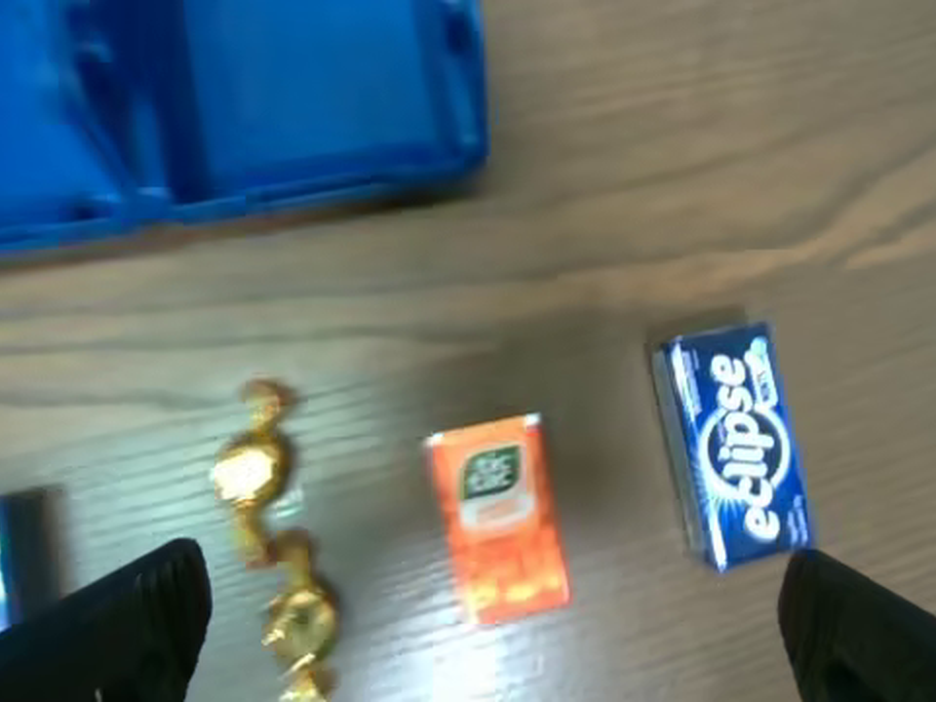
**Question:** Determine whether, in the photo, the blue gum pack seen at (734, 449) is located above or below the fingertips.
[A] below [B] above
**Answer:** B

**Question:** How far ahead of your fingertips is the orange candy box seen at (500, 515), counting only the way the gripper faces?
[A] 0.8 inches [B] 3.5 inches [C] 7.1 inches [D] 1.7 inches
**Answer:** B

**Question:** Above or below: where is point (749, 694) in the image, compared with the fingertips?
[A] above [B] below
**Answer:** B

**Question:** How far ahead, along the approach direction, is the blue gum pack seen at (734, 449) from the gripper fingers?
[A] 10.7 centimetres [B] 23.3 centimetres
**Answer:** A

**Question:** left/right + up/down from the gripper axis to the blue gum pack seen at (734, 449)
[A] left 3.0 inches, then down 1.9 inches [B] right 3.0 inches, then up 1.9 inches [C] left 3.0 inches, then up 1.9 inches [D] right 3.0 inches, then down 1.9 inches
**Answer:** D

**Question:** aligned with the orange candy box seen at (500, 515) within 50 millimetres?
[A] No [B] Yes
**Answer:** A

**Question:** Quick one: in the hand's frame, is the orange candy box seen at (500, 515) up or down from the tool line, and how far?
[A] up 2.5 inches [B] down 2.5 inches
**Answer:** B

